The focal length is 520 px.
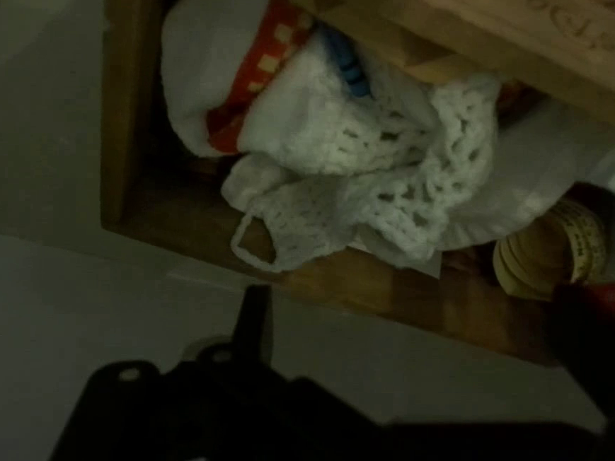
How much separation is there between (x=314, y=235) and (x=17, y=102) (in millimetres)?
257

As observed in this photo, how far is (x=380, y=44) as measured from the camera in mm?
171

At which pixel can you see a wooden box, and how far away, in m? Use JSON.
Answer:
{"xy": [371, 281], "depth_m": 0.315}

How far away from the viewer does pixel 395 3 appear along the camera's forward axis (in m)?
0.141

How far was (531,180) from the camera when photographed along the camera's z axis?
0.248m

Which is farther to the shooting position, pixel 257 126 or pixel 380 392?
pixel 380 392

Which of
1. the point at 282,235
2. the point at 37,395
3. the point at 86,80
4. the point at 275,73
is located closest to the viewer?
the point at 275,73

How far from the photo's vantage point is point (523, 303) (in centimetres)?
34.7

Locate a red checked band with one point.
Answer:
(257, 70)

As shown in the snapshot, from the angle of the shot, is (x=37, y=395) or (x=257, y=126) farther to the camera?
(x=37, y=395)

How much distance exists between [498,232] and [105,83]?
0.666ft

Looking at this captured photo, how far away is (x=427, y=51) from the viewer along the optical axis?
16.7 cm

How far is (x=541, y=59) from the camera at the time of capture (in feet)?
0.489

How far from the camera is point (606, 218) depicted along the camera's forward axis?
11.99 inches

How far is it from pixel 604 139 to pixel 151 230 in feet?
0.706

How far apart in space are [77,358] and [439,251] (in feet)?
1.297

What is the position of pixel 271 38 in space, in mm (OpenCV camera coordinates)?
(-13, -71, 193)

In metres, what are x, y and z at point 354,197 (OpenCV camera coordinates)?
(0.020, -0.014, 0.223)

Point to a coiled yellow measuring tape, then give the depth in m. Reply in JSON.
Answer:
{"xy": [550, 250], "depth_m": 0.318}

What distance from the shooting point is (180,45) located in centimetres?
20.1
